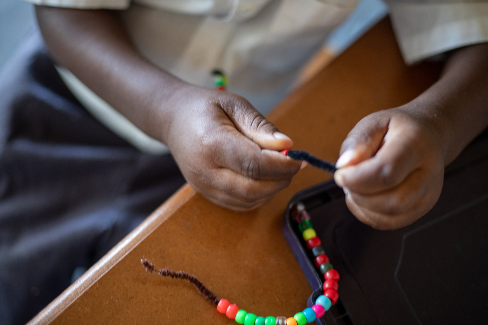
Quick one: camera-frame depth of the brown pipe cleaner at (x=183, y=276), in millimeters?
244 mm
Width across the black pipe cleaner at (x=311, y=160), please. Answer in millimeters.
5 mm
